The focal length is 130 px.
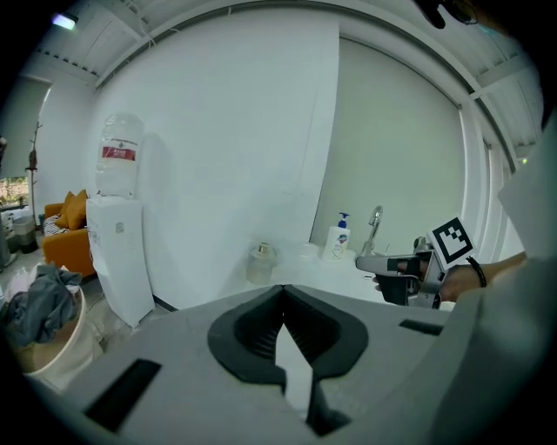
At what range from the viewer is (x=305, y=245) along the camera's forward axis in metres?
0.550

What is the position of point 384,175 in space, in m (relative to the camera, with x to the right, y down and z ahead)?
(0.624, -0.280, 0.641)

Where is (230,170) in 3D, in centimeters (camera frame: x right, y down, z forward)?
(-22.0, -22.8, 54.3)

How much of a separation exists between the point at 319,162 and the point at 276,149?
0.190 m

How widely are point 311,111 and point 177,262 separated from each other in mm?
1061

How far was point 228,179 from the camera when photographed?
54.9cm

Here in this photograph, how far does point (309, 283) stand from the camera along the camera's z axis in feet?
1.321

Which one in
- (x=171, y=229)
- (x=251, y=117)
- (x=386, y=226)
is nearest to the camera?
(x=251, y=117)

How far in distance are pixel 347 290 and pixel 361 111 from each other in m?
0.998

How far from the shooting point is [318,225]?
2.326 feet

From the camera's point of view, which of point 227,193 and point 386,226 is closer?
point 227,193

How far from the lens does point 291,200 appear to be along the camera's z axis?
21.30 inches

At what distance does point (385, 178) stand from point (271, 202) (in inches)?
27.43

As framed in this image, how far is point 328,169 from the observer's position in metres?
0.664

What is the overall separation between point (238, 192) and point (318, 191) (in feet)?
1.125

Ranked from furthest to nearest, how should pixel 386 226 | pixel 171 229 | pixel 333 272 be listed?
pixel 386 226 > pixel 171 229 > pixel 333 272

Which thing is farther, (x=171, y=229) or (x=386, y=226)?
(x=386, y=226)

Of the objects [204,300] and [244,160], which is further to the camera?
[204,300]

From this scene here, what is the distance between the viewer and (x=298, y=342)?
0.081 meters

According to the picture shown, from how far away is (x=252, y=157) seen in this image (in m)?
0.527

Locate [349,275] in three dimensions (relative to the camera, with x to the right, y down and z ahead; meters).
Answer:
(0.271, 0.208, 0.456)

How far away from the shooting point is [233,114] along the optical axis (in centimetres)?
50.2

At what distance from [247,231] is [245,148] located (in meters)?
0.372
